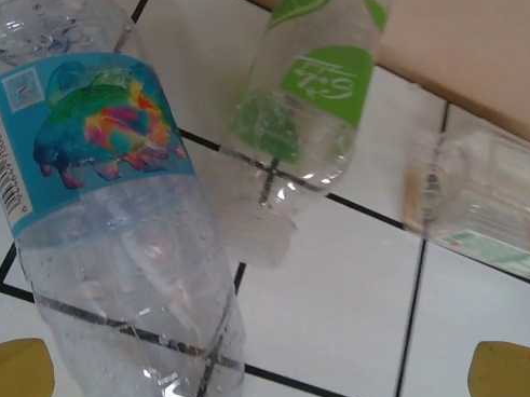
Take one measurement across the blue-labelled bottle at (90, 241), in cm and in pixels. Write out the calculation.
Actual size: about 6.6 cm
Opposite edges: (22, 268), (203, 198)
Size in the image = sqrt((203 - 22)^2 + (268 - 198)^2) = 194 px
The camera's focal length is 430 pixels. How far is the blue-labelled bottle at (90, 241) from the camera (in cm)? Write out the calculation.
Depth = focal length * actual size / size in the image = 430 * 6.6 / 194 = 14.6 cm
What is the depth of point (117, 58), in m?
0.15
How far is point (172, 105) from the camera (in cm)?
22.5
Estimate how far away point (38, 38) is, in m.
0.15
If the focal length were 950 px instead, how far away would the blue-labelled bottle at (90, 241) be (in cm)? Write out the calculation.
Depth = focal length * actual size / size in the image = 950 * 6.6 / 194 = 32.3 cm
